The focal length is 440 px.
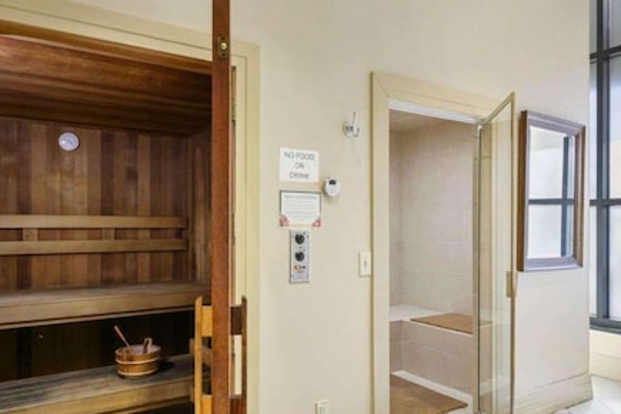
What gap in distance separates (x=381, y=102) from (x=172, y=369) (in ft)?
6.71

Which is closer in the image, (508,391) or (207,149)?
(508,391)

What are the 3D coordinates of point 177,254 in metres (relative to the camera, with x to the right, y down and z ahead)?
(-1.14, 0.41, 3.77)

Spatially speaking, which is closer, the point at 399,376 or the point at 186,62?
the point at 186,62

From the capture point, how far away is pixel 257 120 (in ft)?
6.50

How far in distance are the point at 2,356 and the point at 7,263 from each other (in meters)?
0.64

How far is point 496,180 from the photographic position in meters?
2.69

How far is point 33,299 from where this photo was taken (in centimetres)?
265

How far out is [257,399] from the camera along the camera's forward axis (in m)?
1.94

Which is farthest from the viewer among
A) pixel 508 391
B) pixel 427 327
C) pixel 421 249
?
pixel 421 249

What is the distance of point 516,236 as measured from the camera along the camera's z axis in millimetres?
2567

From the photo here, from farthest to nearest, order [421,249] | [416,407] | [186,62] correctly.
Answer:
1. [421,249]
2. [416,407]
3. [186,62]

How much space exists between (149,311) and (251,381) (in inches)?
53.1

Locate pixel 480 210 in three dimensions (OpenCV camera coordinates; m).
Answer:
(1.15, 0.03, 2.99)

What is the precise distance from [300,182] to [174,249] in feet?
6.52

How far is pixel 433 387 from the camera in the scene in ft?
11.5

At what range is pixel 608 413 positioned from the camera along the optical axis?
10.3 ft

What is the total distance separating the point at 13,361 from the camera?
2.97 metres

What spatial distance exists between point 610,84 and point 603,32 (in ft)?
1.69

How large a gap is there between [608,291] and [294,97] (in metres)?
3.72

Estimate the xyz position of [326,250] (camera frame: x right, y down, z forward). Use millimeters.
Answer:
(77, 218, 2179)

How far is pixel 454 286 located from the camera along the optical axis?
3.99 metres

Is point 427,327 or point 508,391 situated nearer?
point 508,391
